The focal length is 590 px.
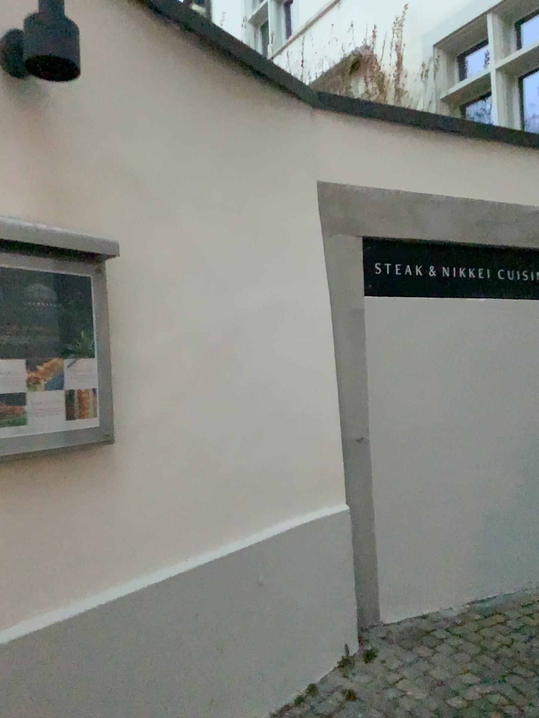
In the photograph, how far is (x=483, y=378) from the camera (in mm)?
3152

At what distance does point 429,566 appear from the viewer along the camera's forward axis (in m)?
2.94

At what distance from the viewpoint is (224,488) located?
6.84ft

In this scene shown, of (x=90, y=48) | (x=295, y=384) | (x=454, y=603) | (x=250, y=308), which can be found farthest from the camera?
(x=454, y=603)

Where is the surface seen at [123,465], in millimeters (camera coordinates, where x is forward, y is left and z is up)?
(1747, 425, -336)

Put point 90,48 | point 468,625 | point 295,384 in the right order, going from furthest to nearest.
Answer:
1. point 468,625
2. point 295,384
3. point 90,48

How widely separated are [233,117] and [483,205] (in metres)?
1.53

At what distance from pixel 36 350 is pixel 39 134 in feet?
1.92

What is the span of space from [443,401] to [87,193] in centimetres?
206

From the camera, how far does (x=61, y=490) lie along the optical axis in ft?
5.18

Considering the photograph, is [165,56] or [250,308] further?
[250,308]

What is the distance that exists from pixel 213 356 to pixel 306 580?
3.22 ft

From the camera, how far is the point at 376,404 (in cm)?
284

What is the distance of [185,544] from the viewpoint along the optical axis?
75.7 inches

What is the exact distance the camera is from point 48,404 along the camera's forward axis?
4.94 feet

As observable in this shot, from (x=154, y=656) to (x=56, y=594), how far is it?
1.30ft

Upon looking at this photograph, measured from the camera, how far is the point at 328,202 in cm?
275

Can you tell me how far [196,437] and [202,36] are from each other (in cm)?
145

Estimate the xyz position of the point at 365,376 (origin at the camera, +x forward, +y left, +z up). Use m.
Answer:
(2.82, -0.46, -0.12)

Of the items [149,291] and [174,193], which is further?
[174,193]

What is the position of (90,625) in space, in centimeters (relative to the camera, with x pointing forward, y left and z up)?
(159, 48, -73)

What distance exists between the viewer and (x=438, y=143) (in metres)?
3.09

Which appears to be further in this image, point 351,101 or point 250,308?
point 351,101
